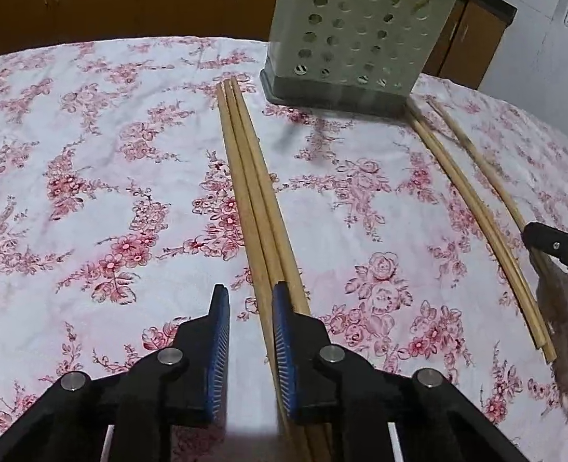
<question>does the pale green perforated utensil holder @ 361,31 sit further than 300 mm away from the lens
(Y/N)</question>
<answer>N</answer>
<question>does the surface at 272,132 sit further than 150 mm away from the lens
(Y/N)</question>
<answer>Y</answer>
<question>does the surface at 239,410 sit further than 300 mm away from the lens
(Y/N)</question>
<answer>N</answer>
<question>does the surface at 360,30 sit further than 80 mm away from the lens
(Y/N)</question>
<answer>Y</answer>
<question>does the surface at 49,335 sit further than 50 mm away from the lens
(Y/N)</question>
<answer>Y</answer>
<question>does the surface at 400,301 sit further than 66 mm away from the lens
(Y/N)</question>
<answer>Y</answer>
